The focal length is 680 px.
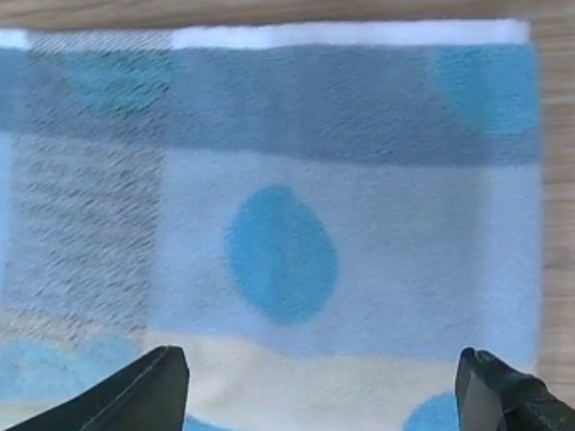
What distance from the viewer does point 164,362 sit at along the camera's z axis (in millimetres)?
134

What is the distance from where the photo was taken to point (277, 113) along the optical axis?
8.53 inches

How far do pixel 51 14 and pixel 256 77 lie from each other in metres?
0.083

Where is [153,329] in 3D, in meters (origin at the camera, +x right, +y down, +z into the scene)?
(-0.045, 0.039, 0.231)

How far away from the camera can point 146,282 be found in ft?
0.773

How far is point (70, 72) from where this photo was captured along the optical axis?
0.789 feet

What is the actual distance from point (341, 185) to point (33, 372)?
130 millimetres

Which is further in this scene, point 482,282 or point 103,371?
point 103,371

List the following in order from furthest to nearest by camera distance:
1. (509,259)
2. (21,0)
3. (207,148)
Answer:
(21,0), (207,148), (509,259)

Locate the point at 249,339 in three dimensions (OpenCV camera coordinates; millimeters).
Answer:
(-13, 42, 228)

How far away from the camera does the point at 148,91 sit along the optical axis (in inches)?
9.04

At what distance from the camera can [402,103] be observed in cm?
21.1

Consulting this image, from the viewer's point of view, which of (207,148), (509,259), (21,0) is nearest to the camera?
(509,259)

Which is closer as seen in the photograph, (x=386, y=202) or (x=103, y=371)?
(x=386, y=202)

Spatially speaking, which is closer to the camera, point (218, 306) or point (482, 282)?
point (482, 282)

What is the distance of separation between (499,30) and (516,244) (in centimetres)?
6.3

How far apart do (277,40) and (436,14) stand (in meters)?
0.050

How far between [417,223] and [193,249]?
0.245 ft

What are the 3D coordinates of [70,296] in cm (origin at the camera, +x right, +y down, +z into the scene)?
(-7.6, 2.9, 24.3)

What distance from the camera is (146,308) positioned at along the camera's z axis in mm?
236

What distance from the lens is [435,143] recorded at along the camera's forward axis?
0.208 meters

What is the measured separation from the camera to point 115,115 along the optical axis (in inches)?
9.21

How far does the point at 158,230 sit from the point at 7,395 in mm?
88
